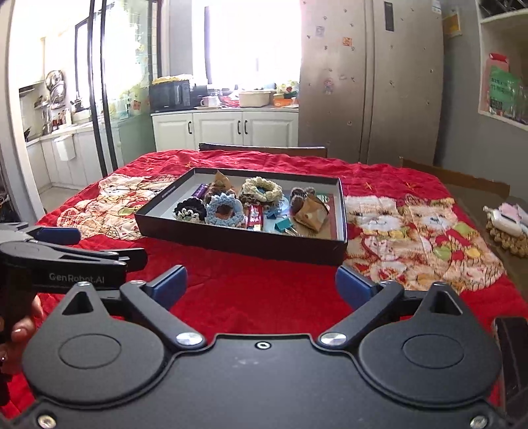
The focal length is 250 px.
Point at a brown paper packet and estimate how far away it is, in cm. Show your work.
Location: (312, 215)
Endpoints: (305, 225), (320, 201)
Span in the image = √((320 - 305)² + (225 - 201)²) = 28 px
True span ≈ 4.5 cm
Depth = focal length × true span / span in the image = 250 × 4.5 / 28 = 40.2 cm
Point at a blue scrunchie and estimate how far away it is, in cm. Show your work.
Location: (217, 200)
Endpoints: (206, 208), (243, 211)
Span in the image = √((243 - 206)² + (211 - 208)²) = 37 px
True span ≈ 6.0 cm
Depth = focal length × true span / span in the image = 250 × 6.0 / 37 = 40.5 cm
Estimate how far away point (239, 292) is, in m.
0.272
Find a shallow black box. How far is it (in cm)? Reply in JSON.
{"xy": [154, 218], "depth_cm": 34.1}
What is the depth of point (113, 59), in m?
1.585
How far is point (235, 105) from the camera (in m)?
1.884
